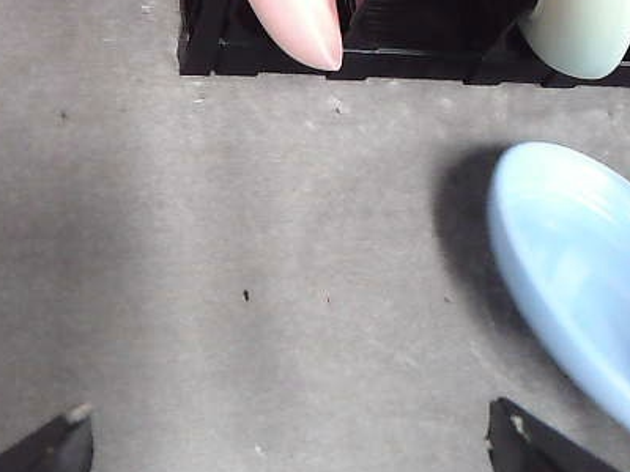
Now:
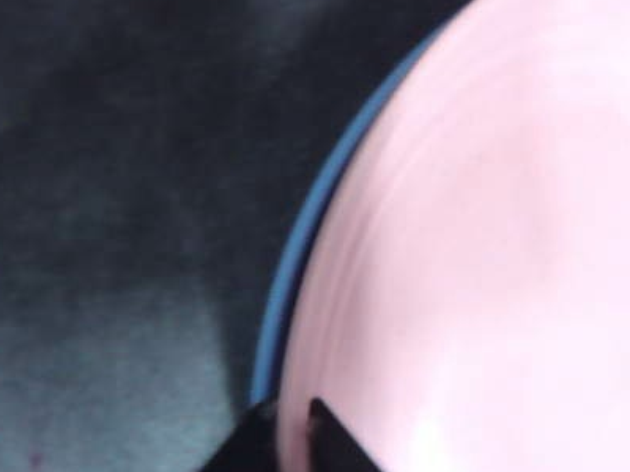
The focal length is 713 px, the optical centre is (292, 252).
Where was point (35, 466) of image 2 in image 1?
[330, 301]
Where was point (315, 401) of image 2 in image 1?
on the gripper
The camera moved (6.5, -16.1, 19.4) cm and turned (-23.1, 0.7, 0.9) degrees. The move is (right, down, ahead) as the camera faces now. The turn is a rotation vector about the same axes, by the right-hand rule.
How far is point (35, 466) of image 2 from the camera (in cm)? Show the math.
Same point in image 1: (330, 301)
Lens distortion: small
Without the rotation = (330, 301) rotated by (23.1, -0.7, -0.9) degrees = (321, 4)
Shift in y = 4 − 466 = -462 px
Pixels from centre = 4 − 252 = -248 px
Depth = (focal length × move down − pixels from centre × move ahead) ÷ shift = (713 × (-16.1) − (-248) × 19.4) ÷ (-462) = (-11479.3 − (-4811.2)) ÷ (-462) = -6668.1 ÷ (-462) = 14.4 cm
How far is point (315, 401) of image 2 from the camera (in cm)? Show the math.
Same point in image 1: it moves with the camera, so can't triangulate
Depth ≈ 11.9 cm
